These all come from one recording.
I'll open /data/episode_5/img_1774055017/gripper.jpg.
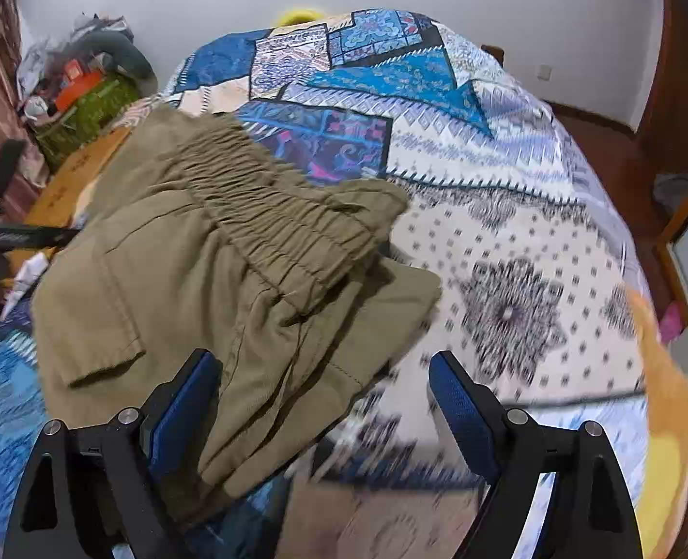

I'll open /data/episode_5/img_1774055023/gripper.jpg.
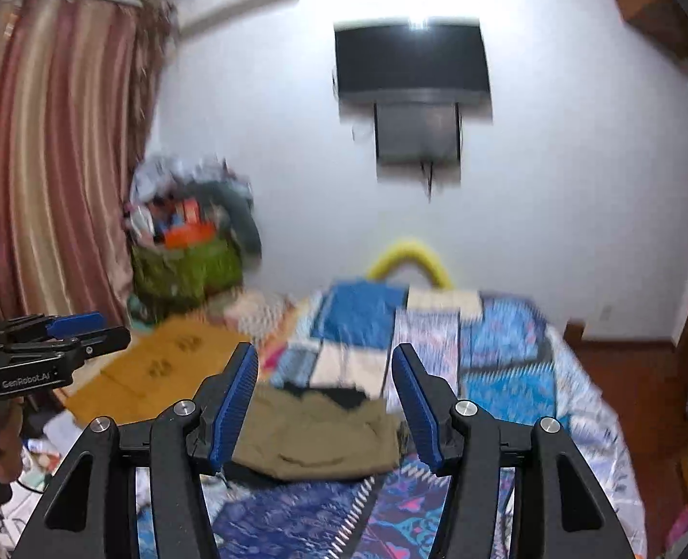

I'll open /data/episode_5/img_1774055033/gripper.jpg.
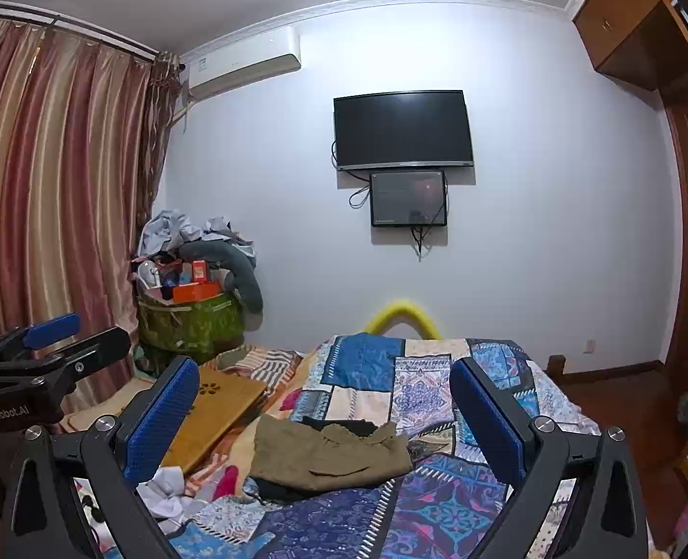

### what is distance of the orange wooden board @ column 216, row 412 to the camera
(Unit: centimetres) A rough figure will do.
71 centimeters.

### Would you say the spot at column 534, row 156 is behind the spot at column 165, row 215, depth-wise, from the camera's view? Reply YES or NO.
NO.

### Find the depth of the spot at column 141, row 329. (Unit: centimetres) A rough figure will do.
154 centimeters.

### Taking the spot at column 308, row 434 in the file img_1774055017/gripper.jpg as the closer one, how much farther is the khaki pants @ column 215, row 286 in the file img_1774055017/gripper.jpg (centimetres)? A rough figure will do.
3 centimeters.

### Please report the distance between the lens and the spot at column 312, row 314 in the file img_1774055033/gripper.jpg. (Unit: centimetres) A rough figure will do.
177 centimeters.

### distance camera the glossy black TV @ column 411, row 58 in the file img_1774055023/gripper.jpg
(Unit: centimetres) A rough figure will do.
110 centimeters.

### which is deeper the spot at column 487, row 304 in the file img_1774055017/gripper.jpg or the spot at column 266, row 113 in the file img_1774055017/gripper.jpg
The spot at column 266, row 113 in the file img_1774055017/gripper.jpg.

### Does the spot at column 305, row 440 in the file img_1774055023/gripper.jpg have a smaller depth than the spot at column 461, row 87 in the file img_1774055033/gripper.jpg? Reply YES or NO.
YES.

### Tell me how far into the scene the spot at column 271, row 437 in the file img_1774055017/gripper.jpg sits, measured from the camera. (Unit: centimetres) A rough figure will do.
10 centimeters.

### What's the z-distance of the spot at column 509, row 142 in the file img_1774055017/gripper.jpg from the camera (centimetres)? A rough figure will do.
31 centimeters.

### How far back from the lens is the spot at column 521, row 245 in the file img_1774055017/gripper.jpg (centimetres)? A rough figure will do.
22 centimeters.

